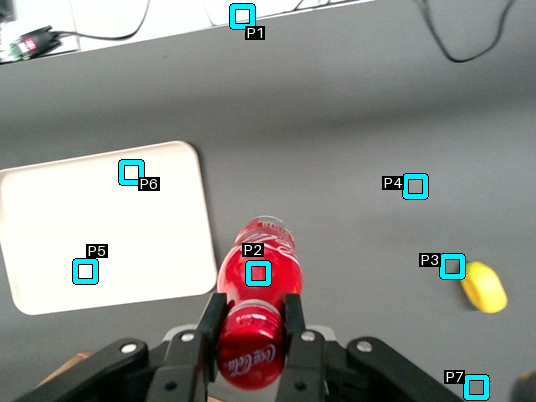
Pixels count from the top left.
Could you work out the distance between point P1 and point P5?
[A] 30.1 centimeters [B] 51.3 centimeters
B

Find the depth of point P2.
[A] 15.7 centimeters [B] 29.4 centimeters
A

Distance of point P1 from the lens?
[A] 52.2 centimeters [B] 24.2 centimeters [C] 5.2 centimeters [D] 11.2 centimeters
A

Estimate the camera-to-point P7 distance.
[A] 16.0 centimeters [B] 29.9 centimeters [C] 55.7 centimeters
C

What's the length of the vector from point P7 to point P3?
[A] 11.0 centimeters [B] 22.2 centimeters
B

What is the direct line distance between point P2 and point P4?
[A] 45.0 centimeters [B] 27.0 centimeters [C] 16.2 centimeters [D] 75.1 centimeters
A

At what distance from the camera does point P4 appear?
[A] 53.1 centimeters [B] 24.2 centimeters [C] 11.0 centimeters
A

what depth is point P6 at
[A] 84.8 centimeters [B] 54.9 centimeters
B

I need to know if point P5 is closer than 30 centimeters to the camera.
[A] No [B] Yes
A

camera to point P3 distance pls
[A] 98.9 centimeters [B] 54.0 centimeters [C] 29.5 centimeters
B

